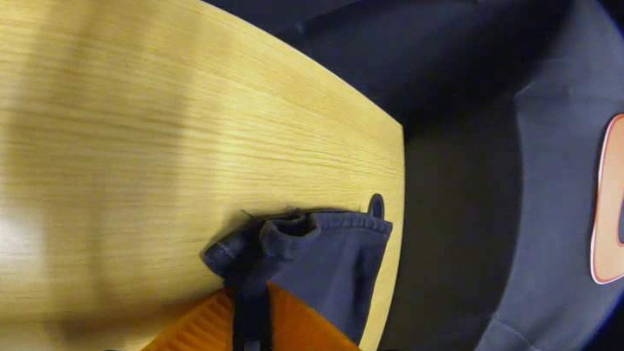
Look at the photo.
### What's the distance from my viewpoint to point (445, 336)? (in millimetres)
405 millimetres

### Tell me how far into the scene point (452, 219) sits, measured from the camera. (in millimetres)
462 millimetres

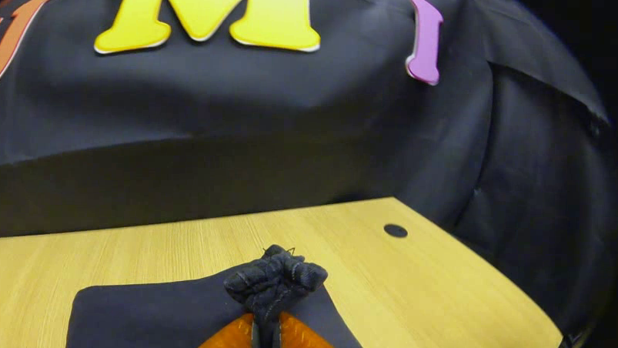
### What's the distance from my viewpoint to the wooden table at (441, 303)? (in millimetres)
310 millimetres

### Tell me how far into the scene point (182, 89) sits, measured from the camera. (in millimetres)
340 millimetres

